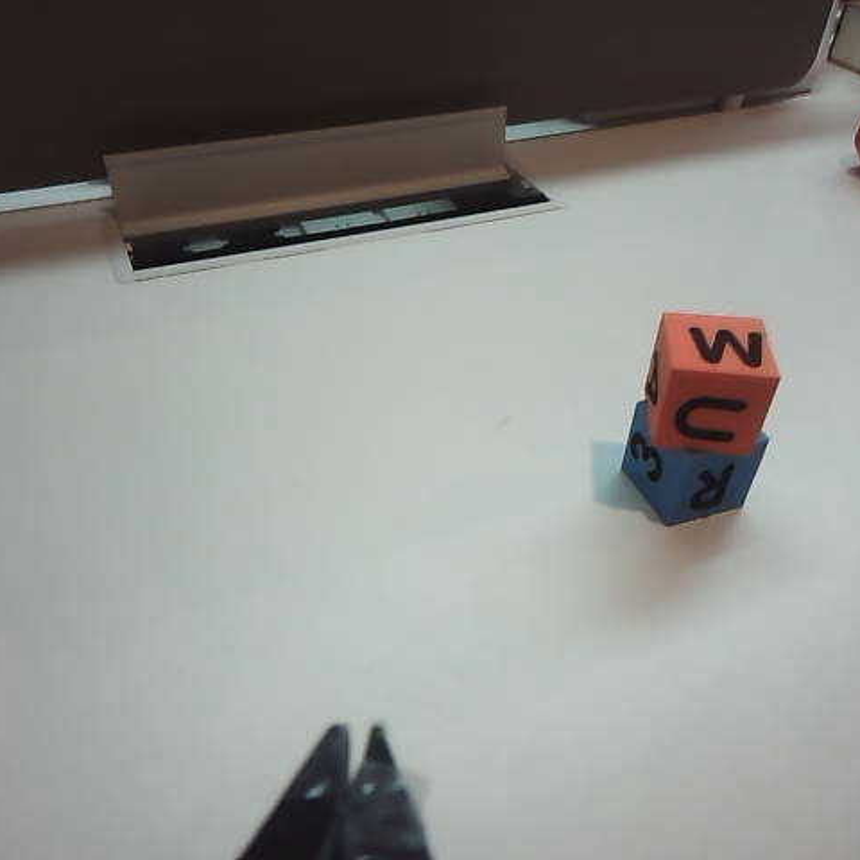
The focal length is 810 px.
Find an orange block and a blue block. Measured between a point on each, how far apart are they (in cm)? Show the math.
Orange block: at (713, 375), depth ≈ 38.5 cm
Blue block: at (685, 484), depth ≈ 42.6 cm
Gap in the image plane ≈ 5.4 cm
Depth gap = 42.6 − 38.5 = 4.1 cm
Straight-line distance = √(gap in the image plane² + depth gap²) = √(5.4² + 4.1²) = 6.8 cm
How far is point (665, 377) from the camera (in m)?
0.398
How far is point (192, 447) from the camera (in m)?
0.484
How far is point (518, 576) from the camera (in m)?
0.416
